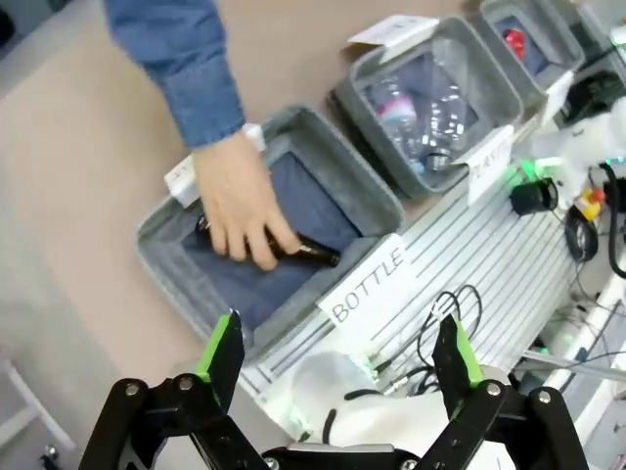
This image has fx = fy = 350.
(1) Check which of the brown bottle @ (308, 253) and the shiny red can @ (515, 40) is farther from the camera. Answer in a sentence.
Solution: That's the shiny red can.
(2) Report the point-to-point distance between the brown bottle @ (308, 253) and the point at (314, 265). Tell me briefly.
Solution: Roughly 47 mm.
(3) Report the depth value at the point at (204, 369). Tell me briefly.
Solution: Around 106 mm.
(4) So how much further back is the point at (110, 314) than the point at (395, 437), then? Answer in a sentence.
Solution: It's 101 mm deeper.
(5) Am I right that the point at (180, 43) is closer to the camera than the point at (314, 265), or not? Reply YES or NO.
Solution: YES
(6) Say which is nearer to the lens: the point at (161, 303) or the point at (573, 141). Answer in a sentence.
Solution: The point at (161, 303) is closer to the camera.
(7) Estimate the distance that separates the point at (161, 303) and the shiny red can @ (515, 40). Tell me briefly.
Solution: 847 mm or so.
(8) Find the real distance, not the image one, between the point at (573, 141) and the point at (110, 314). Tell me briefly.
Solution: 1004 mm or so.
